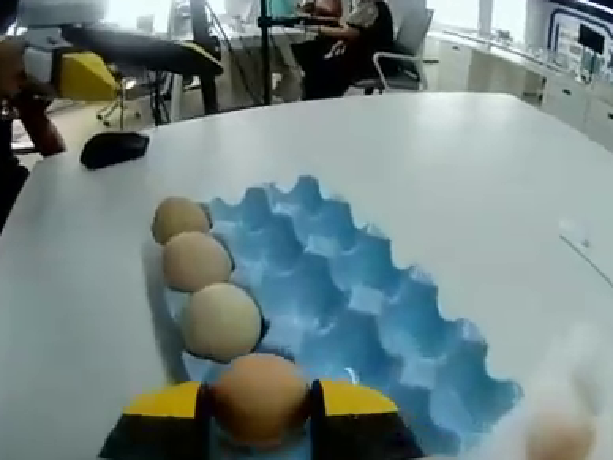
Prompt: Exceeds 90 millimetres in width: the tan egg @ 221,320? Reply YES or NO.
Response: NO.

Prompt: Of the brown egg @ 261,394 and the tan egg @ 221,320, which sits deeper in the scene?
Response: tan egg

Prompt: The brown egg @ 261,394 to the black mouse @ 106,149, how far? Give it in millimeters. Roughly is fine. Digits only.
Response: 398

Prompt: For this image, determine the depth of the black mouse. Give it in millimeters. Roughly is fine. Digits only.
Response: 400

